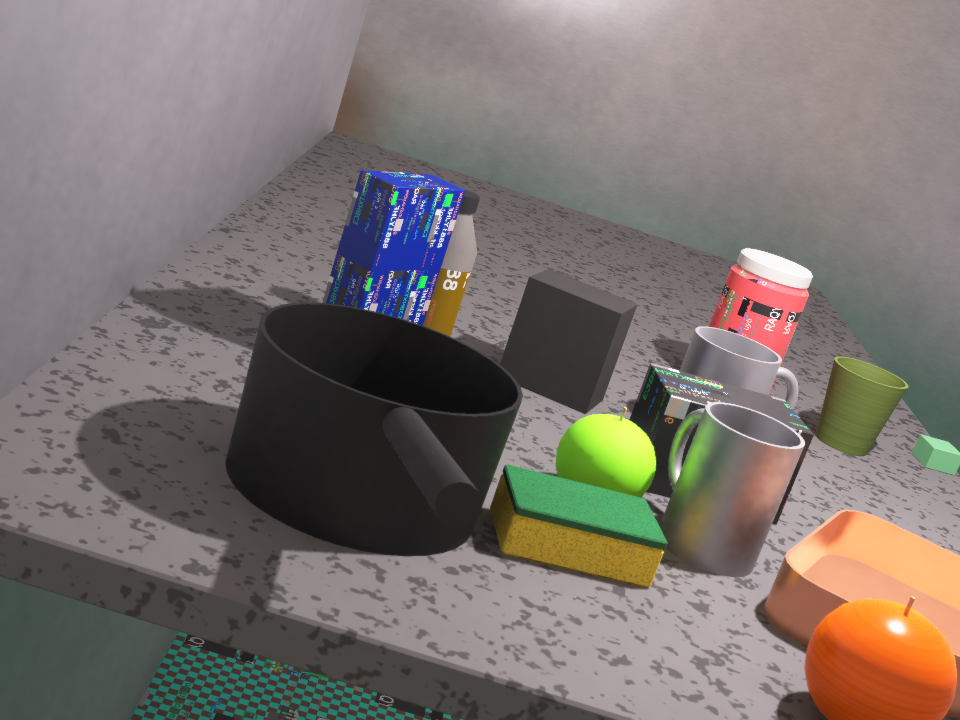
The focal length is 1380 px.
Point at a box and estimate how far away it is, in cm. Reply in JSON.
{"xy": [567, 339], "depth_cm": 117.9}
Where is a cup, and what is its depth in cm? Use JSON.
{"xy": [857, 405], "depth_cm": 130.1}
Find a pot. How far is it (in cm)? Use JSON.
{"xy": [346, 435], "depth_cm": 79.1}
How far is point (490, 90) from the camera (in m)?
3.294
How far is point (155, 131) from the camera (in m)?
1.026
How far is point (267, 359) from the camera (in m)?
0.817
